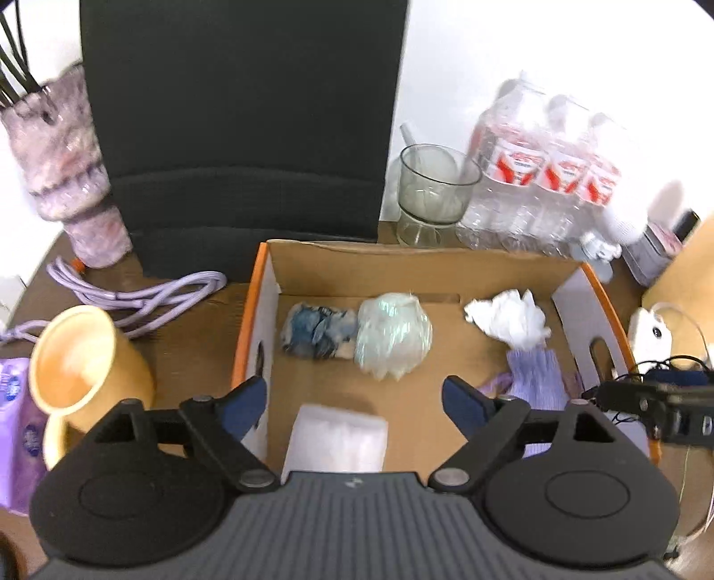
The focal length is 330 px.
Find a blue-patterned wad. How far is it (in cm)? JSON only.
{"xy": [319, 333], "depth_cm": 28.3}
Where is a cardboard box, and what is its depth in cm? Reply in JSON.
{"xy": [451, 268], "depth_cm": 30.1}
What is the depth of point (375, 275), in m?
0.303
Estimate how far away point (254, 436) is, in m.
0.203
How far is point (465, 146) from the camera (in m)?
0.334
